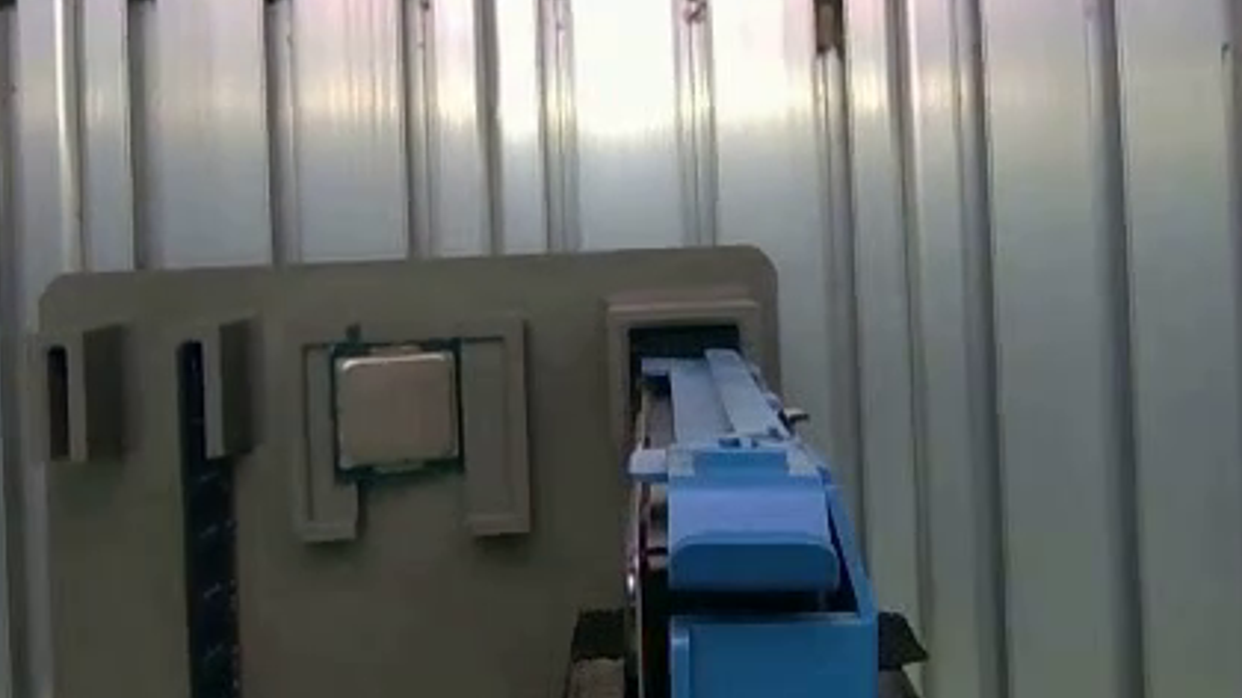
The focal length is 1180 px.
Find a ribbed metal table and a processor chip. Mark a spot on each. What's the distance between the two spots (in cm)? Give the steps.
Ribbed metal table: pixel (1199, 377), depth ≈ 34.3 cm
Processor chip: pixel (394, 409), depth ≈ 32.0 cm
Gap across the image ≈ 23.1 cm
Depth gap = 34.3 - 32.0 = 2.3 cm
Distance = √(gap across the image² + depth gap²) = √(23.1² + 2.3²) = 23.2 cm
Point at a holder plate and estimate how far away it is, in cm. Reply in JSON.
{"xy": [164, 675], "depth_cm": 32.6}
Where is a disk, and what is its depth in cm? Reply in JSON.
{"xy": [749, 649], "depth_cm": 11.8}
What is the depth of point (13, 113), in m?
0.342
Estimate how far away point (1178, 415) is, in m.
0.343
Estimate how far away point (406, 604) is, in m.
0.327
